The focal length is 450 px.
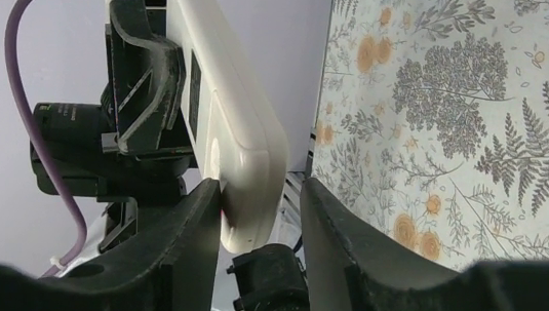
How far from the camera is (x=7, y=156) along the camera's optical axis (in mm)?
662

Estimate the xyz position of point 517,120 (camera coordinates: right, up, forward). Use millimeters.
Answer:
(177, 26, 325)

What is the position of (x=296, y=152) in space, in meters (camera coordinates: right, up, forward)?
(0.038, 0.006, 0.797)

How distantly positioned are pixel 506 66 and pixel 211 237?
1.019 feet

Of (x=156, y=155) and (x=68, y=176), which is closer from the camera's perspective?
(x=156, y=155)

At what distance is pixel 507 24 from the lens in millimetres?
335

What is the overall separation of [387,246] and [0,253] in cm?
77.9

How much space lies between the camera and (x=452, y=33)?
1.288 feet

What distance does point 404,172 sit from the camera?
1.502ft

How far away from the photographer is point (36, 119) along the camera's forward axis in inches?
12.25

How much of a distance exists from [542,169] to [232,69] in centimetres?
25.4

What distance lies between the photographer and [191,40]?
0.17 meters

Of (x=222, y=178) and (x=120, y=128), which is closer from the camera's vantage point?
(x=222, y=178)

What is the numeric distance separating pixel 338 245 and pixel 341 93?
0.53 m

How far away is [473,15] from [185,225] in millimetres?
351

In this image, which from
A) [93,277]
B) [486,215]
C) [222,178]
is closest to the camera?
[93,277]

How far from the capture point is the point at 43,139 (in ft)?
1.02

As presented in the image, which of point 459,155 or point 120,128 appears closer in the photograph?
point 120,128

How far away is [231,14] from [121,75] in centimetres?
47.9

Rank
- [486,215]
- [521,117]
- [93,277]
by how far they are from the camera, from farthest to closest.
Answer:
[486,215]
[521,117]
[93,277]

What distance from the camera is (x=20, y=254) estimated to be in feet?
2.33

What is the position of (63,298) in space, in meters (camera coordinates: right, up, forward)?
(-0.018, -0.012, 0.037)

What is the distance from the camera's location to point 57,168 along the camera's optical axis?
1.057 feet
